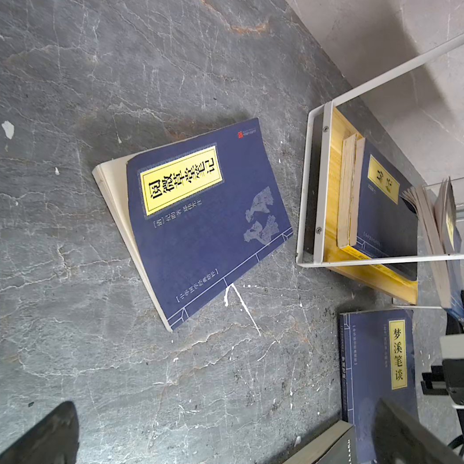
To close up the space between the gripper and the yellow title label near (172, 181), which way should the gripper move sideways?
left
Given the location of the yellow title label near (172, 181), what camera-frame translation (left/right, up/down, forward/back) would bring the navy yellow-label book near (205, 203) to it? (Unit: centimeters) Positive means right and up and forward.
-2.4, 1.2, -3.1
